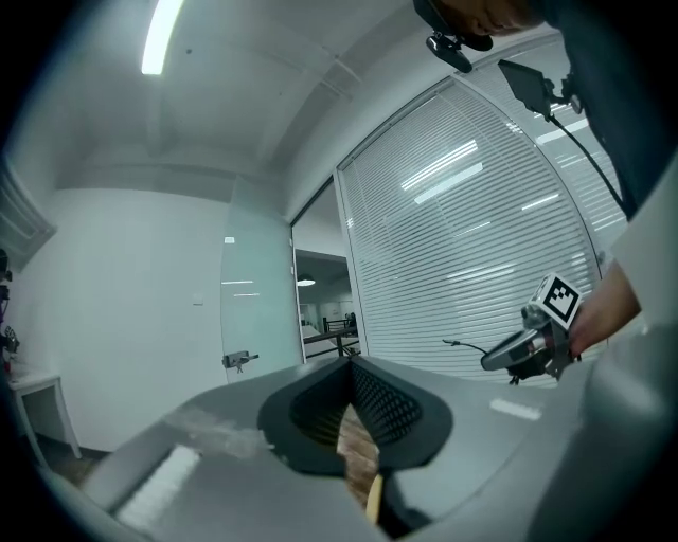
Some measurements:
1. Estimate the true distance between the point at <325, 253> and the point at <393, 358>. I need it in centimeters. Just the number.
181.8
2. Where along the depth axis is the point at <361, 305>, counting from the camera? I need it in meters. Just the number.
0.935
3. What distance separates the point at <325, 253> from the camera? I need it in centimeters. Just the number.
234.0
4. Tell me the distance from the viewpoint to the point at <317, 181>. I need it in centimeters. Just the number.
135.5
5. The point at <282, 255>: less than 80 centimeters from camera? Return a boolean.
False
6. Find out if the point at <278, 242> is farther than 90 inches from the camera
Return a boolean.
False
